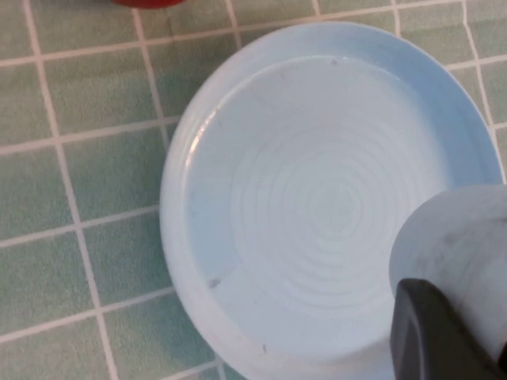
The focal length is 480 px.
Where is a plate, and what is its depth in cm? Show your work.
Location: (317, 198)
Opposite edges: (224, 360), (402, 40)
Apparent size = √((402 − 224)² + (360 − 40)²) = 366 px
Physical size ≈ 21.0 cm
Distance from the camera = focal length × physical size ÷ apparent size = 480 × 21.0 ÷ 366 = 27.5 cm
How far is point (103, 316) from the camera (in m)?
0.249
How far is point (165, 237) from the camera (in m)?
0.244
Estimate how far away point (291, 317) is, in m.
0.268
